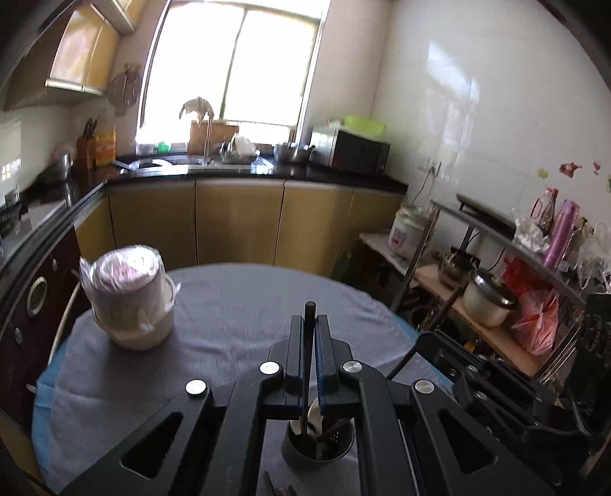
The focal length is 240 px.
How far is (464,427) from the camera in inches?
1.64

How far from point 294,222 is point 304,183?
219mm

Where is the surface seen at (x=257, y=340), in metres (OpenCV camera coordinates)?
(-0.095, 0.158, 0.449)

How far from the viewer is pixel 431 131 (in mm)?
1170

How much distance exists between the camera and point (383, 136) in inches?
60.64

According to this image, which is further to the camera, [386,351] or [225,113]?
[225,113]

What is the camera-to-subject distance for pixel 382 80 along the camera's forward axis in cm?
141.8

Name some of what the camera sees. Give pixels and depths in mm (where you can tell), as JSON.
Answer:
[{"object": "white spoon", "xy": [315, 416]}, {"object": "dark utensil holder", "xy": [319, 446], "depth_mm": 223}, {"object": "wrapped container", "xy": [132, 301], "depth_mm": 292}, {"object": "grey-clothed tabletop", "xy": [244, 305], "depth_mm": 526}]

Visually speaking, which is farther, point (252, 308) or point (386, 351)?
point (252, 308)

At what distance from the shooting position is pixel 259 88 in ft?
4.20

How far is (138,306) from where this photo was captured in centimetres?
30.0

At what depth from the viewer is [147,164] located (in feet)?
3.10

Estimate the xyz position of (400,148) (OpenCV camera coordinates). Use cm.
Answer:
(67.0, -79.9, 142.5)

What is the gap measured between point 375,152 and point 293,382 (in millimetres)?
1600

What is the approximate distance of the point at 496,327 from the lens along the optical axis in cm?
62.1

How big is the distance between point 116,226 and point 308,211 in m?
0.98

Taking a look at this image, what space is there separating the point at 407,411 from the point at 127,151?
5.619 ft

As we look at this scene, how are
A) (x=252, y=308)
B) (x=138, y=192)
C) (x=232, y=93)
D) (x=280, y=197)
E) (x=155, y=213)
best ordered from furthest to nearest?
(x=232, y=93) > (x=280, y=197) > (x=155, y=213) > (x=138, y=192) > (x=252, y=308)
